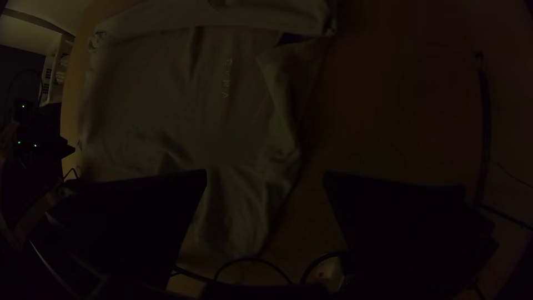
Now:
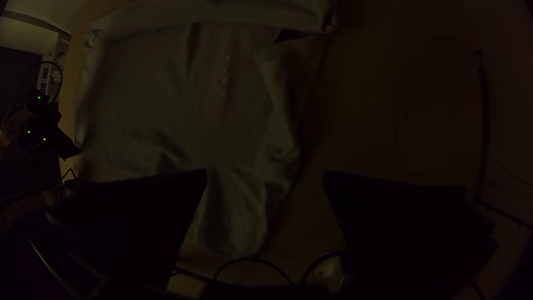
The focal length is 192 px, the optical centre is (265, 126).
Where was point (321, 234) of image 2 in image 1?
[321, 234]
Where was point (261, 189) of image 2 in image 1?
[262, 189]
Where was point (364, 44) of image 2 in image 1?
[364, 47]
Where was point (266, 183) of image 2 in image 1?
[267, 184]
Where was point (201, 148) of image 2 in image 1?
[203, 148]
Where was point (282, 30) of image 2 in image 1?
[284, 34]
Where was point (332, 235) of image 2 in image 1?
[332, 236]
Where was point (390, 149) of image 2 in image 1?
[389, 151]
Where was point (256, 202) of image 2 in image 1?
[257, 202]
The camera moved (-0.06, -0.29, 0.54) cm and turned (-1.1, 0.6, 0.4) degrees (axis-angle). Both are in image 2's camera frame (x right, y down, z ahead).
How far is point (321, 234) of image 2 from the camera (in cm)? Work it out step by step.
Match in image 1: (321, 234)
Lens distortion: too large to triangulate
Depth: about 22.7 cm
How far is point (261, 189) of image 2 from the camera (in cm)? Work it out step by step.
Match in image 1: (262, 189)
Lens distortion: small
Corrected for the turn = (262, 189) rotated by (1.1, -0.6, -0.4) degrees = (260, 185)
Parallax in y = 185 - 189 = -4 px, too small to triangulate
Depth: about 23.2 cm
